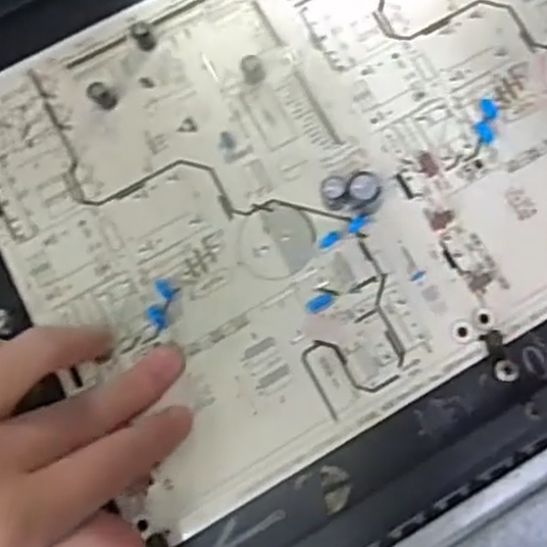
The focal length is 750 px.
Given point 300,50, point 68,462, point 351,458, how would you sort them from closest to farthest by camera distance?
point 68,462 < point 351,458 < point 300,50

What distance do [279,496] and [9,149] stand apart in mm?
174

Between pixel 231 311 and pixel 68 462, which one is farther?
pixel 231 311

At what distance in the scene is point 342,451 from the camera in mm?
282

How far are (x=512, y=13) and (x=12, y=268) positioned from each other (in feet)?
0.747

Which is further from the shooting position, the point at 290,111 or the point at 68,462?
the point at 290,111

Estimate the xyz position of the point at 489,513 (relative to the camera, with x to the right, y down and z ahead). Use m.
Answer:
(0.075, 0.083, 0.266)

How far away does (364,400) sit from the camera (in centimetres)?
28.4

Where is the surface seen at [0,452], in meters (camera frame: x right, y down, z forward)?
(-0.074, 0.048, 0.227)

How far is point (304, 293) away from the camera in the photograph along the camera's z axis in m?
0.294

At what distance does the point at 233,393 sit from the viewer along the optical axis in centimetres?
29.1

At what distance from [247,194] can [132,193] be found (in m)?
0.047

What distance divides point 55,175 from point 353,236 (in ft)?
0.405

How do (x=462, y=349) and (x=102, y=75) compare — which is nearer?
(x=462, y=349)

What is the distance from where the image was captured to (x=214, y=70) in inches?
12.35

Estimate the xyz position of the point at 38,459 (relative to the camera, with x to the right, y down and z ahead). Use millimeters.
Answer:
(-66, 52, 234)

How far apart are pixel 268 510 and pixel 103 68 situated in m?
0.187

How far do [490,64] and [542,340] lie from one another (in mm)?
115

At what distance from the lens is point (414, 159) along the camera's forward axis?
0.296 m

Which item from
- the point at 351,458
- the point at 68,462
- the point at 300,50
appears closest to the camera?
the point at 68,462

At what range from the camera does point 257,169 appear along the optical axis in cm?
30.5

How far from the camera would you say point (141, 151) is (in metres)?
0.311

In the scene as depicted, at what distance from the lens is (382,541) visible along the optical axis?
28.0cm
